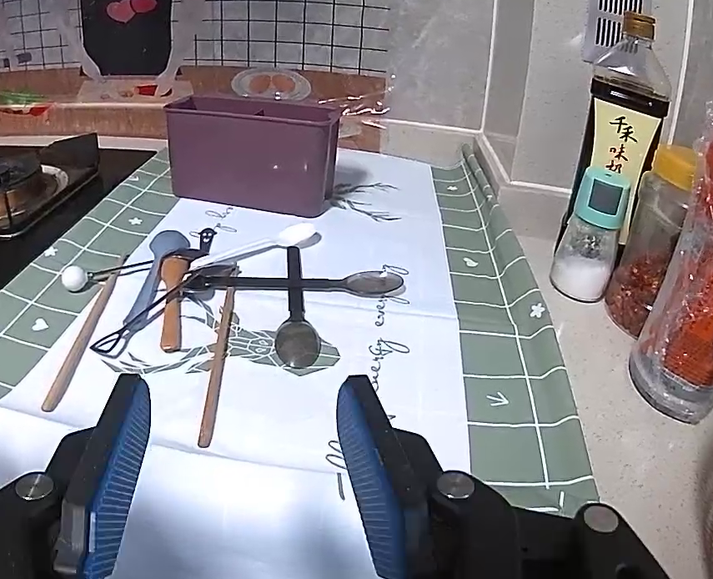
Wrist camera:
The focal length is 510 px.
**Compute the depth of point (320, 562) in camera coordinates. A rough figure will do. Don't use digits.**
twenty-five centimetres

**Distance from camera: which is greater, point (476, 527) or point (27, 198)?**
point (27, 198)

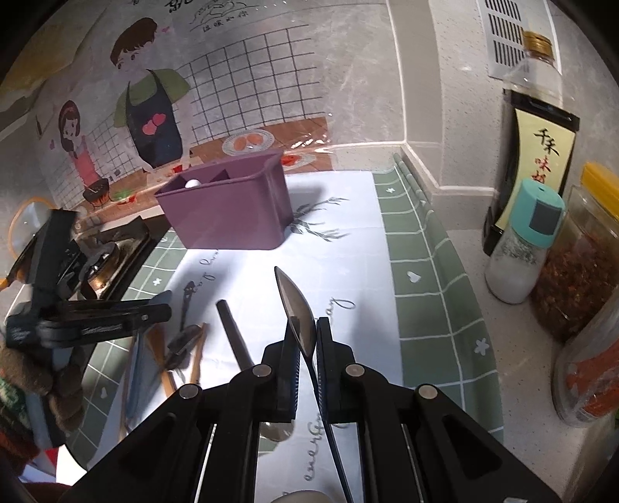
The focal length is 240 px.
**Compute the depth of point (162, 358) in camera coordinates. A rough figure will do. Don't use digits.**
twenty-one centimetres

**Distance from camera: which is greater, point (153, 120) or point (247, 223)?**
point (153, 120)

